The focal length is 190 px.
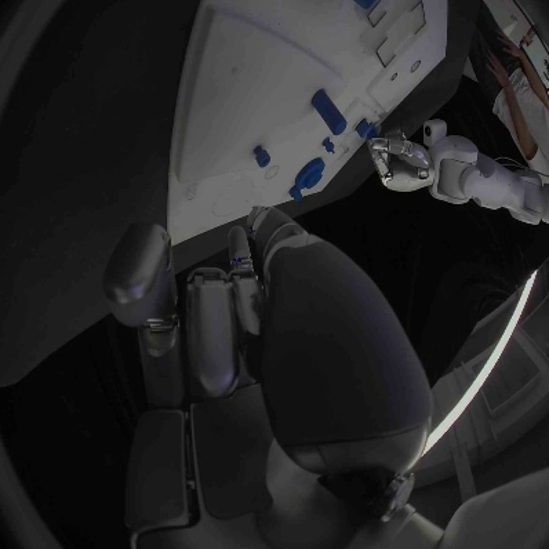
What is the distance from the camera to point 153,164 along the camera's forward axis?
11.5 cm

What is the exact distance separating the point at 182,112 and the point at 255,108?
0.169ft

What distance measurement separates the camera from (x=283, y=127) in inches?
5.89

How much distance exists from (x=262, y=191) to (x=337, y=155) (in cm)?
16.6

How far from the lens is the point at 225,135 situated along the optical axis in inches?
4.60

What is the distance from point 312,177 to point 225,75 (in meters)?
0.23

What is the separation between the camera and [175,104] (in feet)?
0.30

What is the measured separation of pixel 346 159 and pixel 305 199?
123 millimetres

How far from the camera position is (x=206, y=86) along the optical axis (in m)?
0.08

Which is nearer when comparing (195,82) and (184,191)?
(195,82)

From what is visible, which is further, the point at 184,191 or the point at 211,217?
the point at 211,217

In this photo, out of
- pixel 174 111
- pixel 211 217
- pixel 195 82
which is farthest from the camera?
pixel 211 217

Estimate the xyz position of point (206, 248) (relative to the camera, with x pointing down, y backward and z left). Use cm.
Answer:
(-3.4, -29.6, 11.3)

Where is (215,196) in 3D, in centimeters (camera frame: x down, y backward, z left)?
(-6.8, -19.1, 6.4)

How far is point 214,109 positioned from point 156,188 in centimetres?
7.7

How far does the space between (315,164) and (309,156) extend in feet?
0.08

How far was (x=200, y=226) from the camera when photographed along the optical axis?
0.717ft

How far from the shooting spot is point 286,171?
0.24 m

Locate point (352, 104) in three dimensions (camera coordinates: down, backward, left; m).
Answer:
(-0.179, -0.190, -0.100)

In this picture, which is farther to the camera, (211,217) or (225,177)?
(211,217)

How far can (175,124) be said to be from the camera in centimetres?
9.7

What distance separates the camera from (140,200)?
12.9 cm

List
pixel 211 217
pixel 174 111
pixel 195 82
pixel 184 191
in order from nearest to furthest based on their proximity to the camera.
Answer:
pixel 195 82
pixel 174 111
pixel 184 191
pixel 211 217
